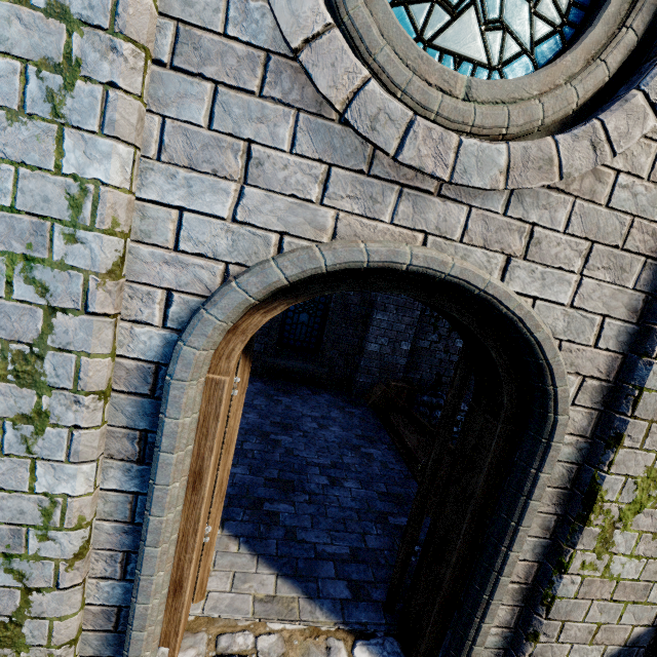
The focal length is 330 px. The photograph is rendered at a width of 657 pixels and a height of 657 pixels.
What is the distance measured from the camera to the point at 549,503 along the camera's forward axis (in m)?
2.15

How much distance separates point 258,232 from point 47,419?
131 centimetres

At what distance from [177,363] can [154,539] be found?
962 millimetres

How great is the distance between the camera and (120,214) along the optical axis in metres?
1.42

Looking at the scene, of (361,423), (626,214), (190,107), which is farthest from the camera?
(361,423)

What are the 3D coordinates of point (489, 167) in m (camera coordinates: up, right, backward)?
(0.79, 0.79, -1.62)

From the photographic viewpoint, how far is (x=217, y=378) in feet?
5.83

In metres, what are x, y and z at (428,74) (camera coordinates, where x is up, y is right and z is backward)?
(1.28, 0.50, -1.66)

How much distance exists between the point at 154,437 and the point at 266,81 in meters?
1.81

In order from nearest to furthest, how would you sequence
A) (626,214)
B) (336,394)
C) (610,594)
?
(626,214) → (610,594) → (336,394)

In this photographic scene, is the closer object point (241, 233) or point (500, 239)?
point (241, 233)

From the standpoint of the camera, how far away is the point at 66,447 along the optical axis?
1568mm

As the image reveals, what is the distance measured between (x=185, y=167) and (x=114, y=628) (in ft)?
8.55

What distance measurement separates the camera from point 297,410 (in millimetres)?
6281

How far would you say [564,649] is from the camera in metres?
2.29

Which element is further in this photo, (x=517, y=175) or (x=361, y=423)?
(x=361, y=423)

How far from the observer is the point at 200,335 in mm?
1516

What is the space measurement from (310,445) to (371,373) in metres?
2.79

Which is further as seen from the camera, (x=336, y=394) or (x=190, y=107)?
(x=336, y=394)

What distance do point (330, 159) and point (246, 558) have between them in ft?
11.0

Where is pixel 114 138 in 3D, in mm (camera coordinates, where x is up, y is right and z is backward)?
(774, -870, -1336)

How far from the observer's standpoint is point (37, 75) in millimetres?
1262

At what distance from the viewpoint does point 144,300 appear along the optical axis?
1581 millimetres
